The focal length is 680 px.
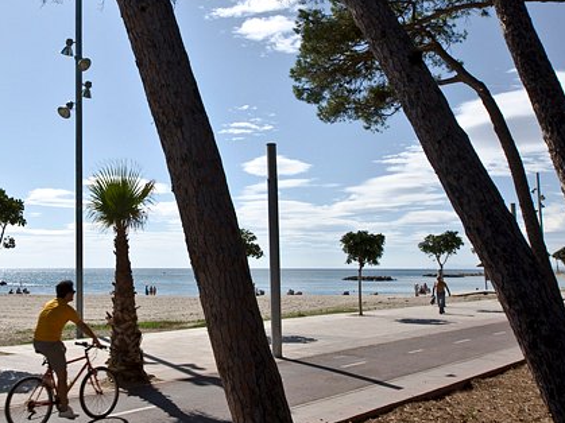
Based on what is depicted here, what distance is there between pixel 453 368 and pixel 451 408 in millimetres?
3926

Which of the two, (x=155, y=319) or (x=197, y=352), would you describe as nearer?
(x=197, y=352)

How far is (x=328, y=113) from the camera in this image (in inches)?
589

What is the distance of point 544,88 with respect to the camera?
683 centimetres

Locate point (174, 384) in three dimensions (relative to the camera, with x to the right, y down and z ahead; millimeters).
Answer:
(-1644, 2635, 10199)

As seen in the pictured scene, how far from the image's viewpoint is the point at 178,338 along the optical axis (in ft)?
53.7

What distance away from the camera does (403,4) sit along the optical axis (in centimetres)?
1180

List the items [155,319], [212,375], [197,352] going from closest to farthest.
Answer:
[212,375] < [197,352] < [155,319]

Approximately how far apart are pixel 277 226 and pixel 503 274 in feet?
28.7

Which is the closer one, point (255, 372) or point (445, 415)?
point (255, 372)

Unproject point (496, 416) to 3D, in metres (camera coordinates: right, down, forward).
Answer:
(2.22, 2.21, 7.96)

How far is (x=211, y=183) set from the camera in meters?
4.75

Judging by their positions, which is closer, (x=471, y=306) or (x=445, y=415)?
(x=445, y=415)

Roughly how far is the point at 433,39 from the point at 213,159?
28.5ft

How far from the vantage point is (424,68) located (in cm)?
515

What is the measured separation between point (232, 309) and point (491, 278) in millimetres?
1674

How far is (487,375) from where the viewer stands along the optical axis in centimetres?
1126

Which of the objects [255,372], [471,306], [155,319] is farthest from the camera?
[471,306]

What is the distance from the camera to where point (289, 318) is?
2439cm

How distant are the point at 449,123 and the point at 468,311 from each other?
25231 mm

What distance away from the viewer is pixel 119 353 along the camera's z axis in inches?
406

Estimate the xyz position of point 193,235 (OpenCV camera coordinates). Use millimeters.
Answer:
(-630, 167, 4735)

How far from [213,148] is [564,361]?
2603mm
